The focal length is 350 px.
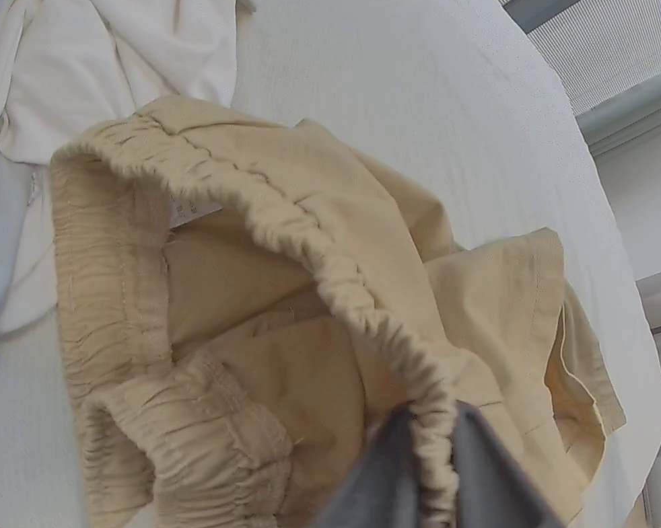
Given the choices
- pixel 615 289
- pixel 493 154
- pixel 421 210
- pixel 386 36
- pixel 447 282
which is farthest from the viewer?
pixel 615 289

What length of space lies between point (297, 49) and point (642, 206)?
6.885 ft

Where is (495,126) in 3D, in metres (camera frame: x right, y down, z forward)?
(0.211, -0.181, 0.399)

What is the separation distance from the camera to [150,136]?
0.101 m

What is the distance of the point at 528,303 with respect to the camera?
0.502ft

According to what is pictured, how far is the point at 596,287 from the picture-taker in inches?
18.41

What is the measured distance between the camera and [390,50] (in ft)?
0.968

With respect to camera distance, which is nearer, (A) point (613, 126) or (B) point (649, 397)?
(B) point (649, 397)

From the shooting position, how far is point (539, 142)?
1.717 feet

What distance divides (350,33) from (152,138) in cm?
23.4

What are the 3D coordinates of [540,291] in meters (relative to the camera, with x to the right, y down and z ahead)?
(0.104, 0.016, 0.155)

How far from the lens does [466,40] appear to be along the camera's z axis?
1.465 ft

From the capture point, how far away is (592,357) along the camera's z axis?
317mm

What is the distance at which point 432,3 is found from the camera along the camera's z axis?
0.410 m

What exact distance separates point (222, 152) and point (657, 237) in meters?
2.160

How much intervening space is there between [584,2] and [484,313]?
153.7cm

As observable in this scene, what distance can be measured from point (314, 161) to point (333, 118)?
117 mm

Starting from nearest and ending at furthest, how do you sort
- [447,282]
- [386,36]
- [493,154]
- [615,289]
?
[447,282] < [386,36] < [493,154] < [615,289]

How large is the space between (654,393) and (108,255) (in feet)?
3.357

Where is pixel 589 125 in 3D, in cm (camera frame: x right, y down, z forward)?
(125.5, -68.2, 131.3)

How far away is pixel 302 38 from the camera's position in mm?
224

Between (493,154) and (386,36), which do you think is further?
(493,154)

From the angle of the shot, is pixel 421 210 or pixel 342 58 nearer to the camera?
pixel 421 210
